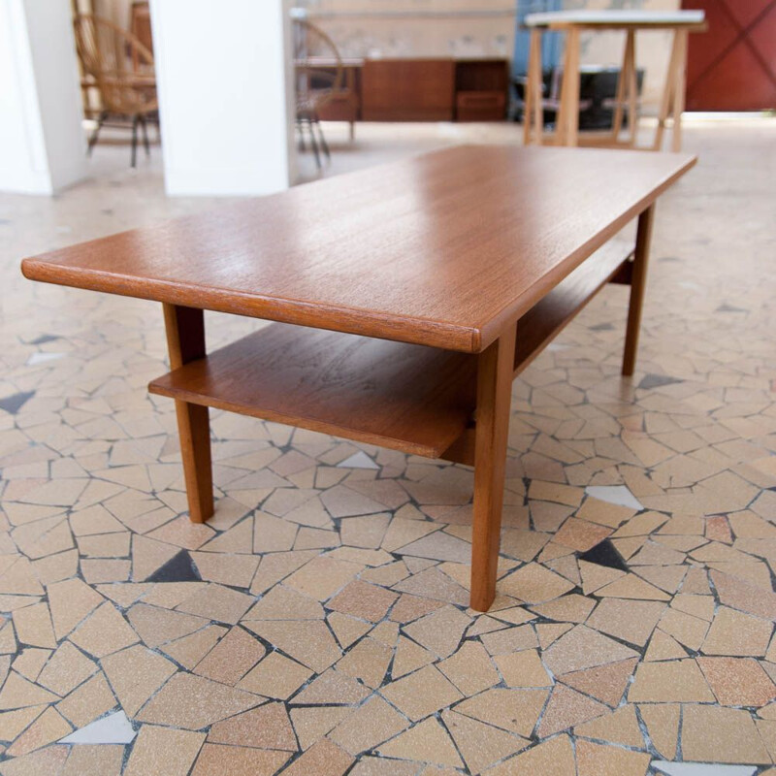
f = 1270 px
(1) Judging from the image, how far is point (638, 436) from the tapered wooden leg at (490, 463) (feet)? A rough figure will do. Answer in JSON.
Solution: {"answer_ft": 3}
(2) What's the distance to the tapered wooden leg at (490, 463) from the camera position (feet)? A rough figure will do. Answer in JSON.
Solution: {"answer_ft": 7}
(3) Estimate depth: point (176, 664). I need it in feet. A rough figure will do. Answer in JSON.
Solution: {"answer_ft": 7}
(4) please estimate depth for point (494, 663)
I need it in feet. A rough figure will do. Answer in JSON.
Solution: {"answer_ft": 7}
